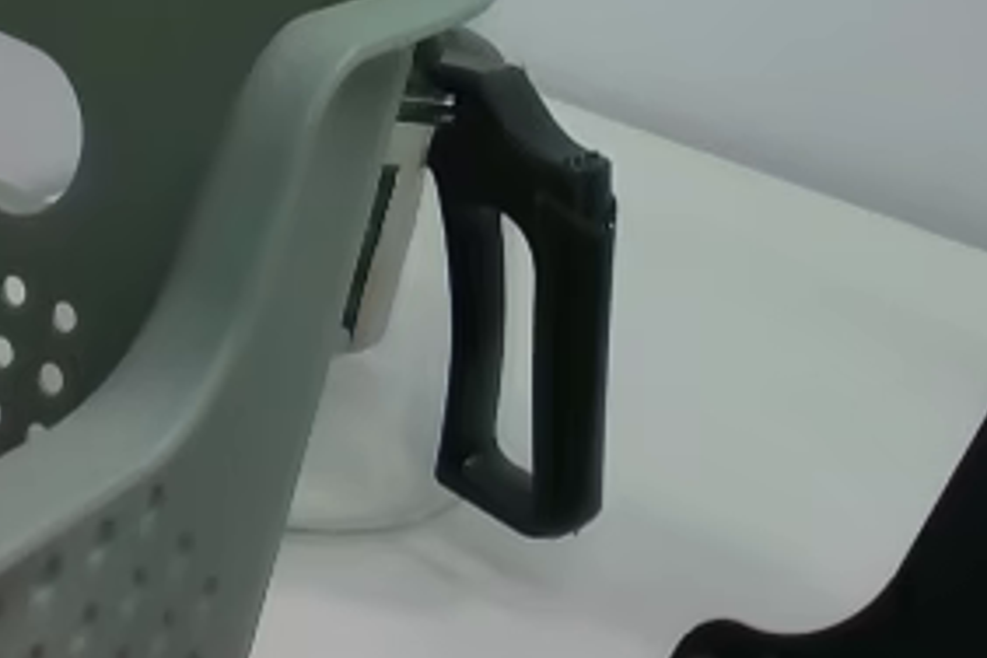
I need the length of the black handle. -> From one end to the other, the black handle is roughly 10.9 centimeters.
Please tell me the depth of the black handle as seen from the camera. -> Along the camera's viewing axis, the black handle is 47.7 centimeters out.
